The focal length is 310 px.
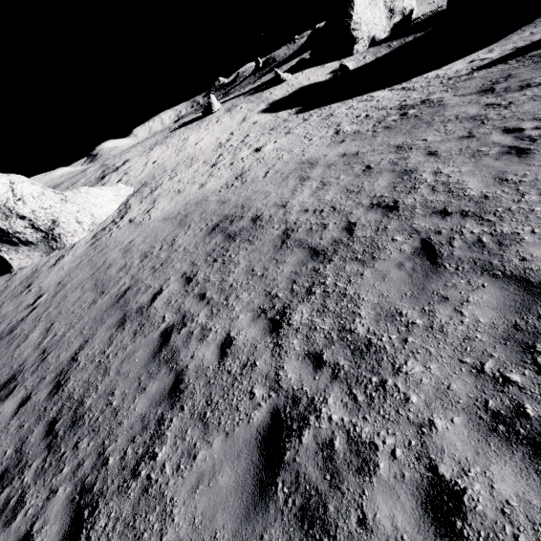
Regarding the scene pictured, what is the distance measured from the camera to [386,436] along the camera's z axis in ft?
11.0

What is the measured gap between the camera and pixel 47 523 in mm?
4518

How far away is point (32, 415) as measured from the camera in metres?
6.99

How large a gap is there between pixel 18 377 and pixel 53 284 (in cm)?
649

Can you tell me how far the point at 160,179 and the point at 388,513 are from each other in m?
23.5

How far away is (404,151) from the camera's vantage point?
10351 mm

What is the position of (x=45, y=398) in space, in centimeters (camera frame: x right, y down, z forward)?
(-540, 307, 733)

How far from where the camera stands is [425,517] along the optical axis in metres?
2.65

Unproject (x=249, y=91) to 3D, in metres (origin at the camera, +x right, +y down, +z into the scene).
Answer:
(-2.68, -23.62, 41.15)

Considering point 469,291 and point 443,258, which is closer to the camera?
point 469,291

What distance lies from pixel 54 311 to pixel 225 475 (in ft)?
36.3

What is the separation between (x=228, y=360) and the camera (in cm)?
552

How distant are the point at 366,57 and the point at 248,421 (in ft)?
141

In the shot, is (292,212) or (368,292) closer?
(368,292)

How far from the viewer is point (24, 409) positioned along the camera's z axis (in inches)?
289

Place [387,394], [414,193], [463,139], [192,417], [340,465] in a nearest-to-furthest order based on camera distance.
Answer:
1. [340,465]
2. [387,394]
3. [192,417]
4. [414,193]
5. [463,139]

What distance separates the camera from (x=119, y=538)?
3.83 m

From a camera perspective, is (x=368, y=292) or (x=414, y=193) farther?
(x=414, y=193)

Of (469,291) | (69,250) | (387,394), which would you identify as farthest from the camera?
(69,250)

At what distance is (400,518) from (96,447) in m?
5.03

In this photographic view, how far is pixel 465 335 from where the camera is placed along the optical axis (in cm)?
388

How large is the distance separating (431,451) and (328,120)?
2171 cm

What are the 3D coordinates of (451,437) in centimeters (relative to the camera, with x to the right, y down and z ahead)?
(185, 171, 305)
